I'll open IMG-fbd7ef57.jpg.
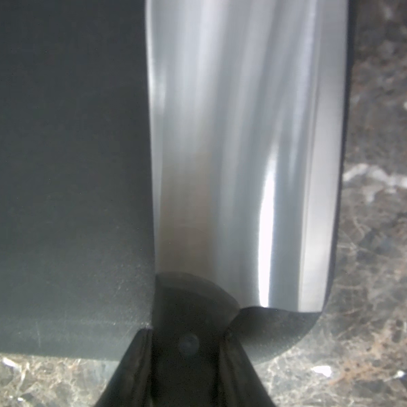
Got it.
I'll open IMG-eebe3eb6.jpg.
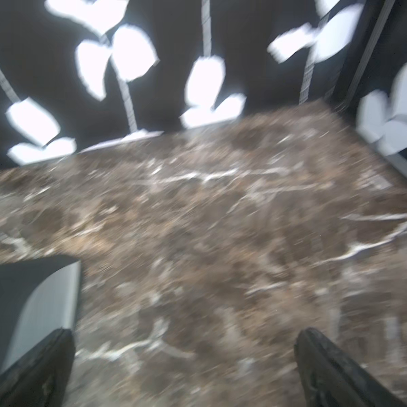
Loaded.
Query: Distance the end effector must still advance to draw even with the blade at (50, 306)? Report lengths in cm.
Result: About 13.0 cm.
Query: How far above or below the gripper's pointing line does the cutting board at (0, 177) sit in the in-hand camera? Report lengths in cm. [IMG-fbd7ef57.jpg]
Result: Target offset 5.7 cm up.
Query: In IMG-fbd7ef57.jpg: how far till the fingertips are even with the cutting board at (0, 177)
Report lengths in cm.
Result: About 2.3 cm.
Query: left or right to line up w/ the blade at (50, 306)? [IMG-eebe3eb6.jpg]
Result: From what I can see, left.
